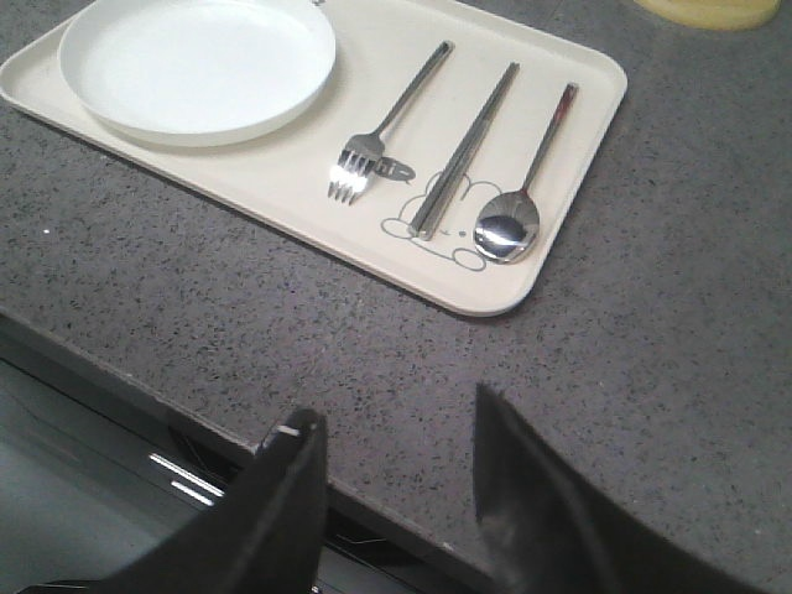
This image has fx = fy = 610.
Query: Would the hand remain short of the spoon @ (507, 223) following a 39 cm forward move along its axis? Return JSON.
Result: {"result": false}
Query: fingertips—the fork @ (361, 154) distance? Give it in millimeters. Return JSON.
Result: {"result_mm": 294}
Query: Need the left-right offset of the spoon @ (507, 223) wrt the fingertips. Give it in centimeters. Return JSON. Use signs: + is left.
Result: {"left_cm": -6.4}
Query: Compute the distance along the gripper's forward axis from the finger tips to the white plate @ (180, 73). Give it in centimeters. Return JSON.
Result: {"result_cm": 35.9}
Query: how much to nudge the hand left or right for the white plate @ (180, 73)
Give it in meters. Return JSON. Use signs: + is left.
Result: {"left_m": 0.156}
